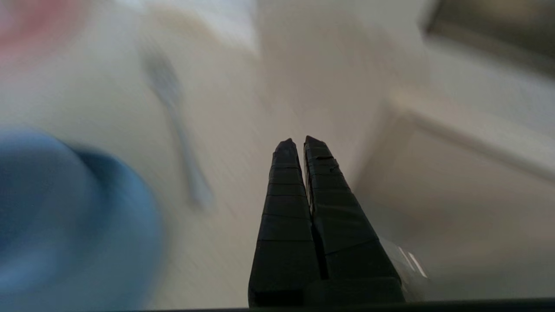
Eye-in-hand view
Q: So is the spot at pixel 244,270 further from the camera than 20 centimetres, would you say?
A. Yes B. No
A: A
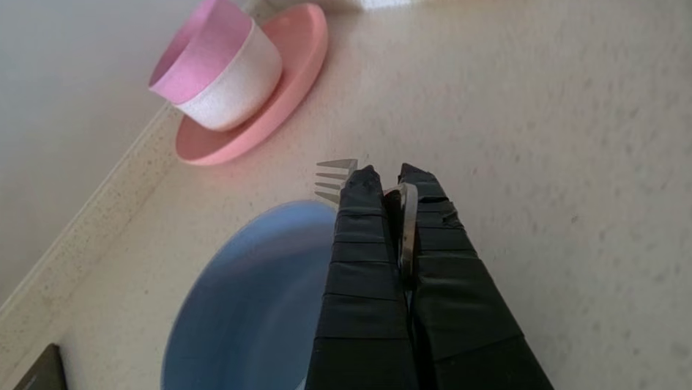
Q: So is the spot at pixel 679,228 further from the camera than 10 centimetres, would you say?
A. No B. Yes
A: B
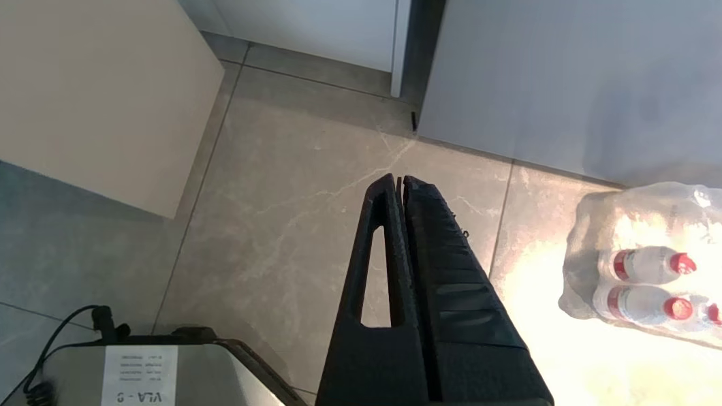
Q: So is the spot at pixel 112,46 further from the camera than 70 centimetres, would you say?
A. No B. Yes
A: A
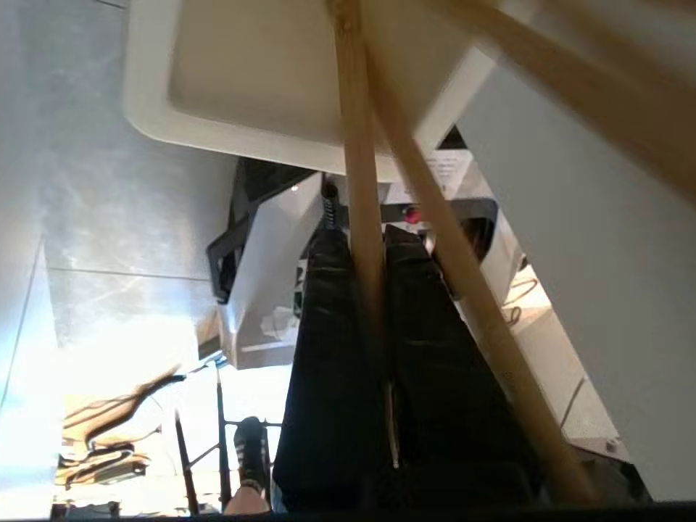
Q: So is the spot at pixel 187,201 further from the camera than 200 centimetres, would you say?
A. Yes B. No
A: B
